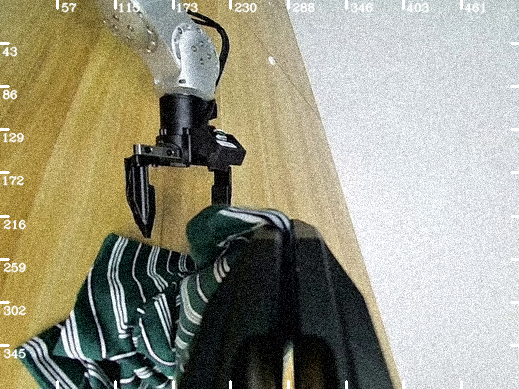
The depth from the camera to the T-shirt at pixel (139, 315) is 22.7 cm.
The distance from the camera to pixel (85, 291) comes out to 21.5 cm.
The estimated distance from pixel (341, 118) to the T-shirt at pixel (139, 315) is 80.4 cm.
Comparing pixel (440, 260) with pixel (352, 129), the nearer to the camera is pixel (440, 260).
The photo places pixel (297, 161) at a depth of 62.3 cm.
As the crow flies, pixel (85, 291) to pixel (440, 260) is 74.1 cm.
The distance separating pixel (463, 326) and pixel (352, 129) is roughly 60.1 cm.
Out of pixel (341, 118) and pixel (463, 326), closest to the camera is pixel (463, 326).
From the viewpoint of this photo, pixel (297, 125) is 72.6 cm away.
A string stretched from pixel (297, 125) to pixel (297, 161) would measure 16.2 cm.
